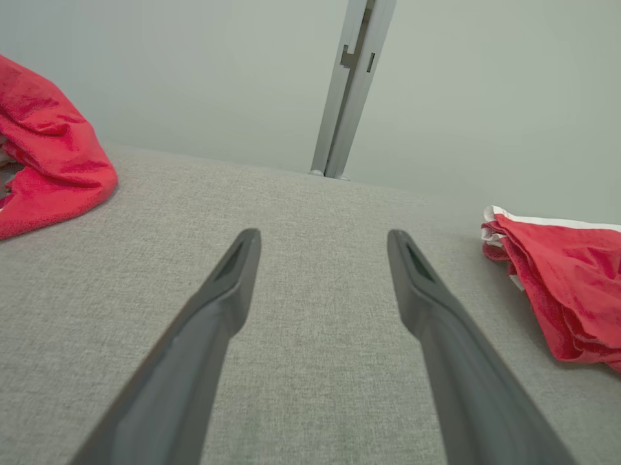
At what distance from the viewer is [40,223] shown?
22.5 cm

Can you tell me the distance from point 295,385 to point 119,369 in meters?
0.09

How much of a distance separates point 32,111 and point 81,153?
0.221 ft

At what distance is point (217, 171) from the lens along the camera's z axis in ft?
1.19

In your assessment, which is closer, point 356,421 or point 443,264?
point 356,421

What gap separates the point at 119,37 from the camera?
20.54 inches

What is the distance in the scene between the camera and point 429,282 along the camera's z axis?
8.2 cm

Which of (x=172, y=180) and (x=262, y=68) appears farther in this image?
(x=262, y=68)

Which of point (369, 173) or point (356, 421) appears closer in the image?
point (356, 421)

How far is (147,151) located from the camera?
37.5 centimetres

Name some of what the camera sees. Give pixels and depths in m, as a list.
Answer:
- garment (587, 303): 0.233 m
- metal post (354, 83): 0.612 m

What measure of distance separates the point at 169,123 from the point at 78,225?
1.467ft

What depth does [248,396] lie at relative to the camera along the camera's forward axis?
0.17m

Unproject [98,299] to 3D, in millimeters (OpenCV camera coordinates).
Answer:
(-130, 41, 192)

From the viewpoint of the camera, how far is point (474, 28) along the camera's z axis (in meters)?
0.57

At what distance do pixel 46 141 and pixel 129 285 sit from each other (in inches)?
6.54

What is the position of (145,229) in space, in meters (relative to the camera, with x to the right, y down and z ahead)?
(-0.130, -0.002, 0.249)

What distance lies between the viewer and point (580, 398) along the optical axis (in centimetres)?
20.8
